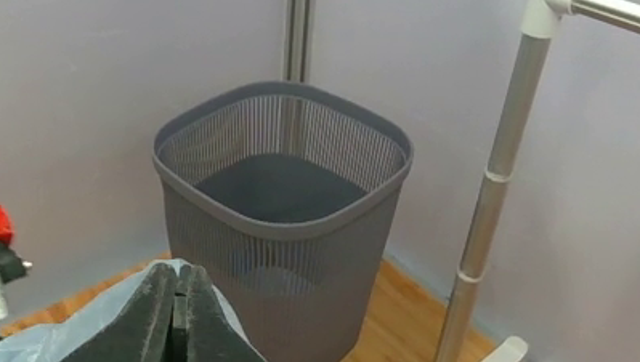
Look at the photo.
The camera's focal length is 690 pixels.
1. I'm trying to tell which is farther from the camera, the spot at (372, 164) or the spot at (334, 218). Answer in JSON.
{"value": "spot at (372, 164)"}
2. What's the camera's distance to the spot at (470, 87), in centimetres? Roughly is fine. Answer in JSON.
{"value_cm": 86}
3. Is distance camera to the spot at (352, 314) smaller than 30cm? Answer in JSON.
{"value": false}
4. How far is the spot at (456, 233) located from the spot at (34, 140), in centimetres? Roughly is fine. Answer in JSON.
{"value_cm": 57}
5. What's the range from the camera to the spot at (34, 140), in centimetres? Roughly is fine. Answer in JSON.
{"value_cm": 83}
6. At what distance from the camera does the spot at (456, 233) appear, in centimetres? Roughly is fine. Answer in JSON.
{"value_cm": 96}
